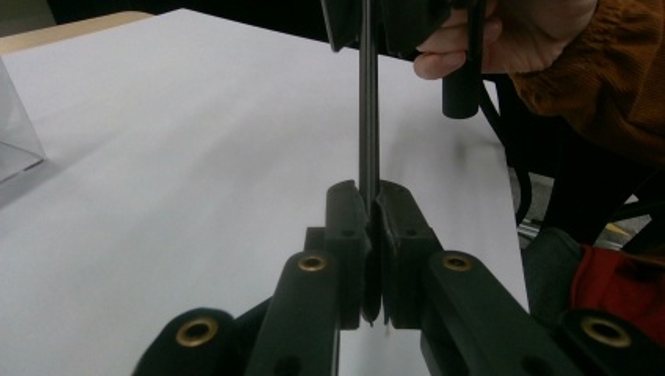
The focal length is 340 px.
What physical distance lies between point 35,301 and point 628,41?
0.39 metres

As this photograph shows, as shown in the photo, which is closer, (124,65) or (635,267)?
(635,267)

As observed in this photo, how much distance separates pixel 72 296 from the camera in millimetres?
159

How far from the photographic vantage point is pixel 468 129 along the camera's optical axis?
0.36 metres

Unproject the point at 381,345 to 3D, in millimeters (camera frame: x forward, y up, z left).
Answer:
(163, -76, -23)

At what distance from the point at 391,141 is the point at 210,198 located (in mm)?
170

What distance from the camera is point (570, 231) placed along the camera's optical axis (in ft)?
1.44

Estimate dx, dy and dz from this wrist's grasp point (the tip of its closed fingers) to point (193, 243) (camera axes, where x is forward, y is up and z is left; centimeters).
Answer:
(8.0, -2.4, 8.9)

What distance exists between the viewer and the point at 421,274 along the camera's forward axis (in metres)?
0.07

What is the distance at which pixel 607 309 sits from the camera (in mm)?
242

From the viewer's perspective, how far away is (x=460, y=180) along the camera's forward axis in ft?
0.93

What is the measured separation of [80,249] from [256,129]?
16.0cm

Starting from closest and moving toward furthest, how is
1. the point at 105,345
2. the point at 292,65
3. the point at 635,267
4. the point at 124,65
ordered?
the point at 105,345 < the point at 635,267 < the point at 124,65 < the point at 292,65

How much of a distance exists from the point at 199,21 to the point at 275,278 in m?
0.47

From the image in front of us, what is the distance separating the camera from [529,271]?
0.930 ft

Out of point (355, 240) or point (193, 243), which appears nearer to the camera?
point (355, 240)

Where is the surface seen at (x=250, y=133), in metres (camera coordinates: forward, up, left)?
(0.290, 0.046, 0.071)

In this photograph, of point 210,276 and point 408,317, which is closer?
point 408,317

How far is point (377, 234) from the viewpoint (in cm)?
9.3

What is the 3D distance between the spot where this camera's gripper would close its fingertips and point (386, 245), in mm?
31

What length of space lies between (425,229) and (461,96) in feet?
0.62

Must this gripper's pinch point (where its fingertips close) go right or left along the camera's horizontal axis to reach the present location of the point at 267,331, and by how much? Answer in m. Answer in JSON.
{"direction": "left", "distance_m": 0.020}

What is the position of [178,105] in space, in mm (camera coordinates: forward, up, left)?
(309, 75, 142)

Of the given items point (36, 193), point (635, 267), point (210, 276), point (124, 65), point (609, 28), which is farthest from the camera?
point (124, 65)

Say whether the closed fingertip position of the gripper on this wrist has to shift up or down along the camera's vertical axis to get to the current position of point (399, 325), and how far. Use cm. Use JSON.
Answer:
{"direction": "down", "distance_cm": 2.5}

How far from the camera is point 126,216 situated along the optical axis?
201 millimetres

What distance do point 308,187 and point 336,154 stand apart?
5.2 cm
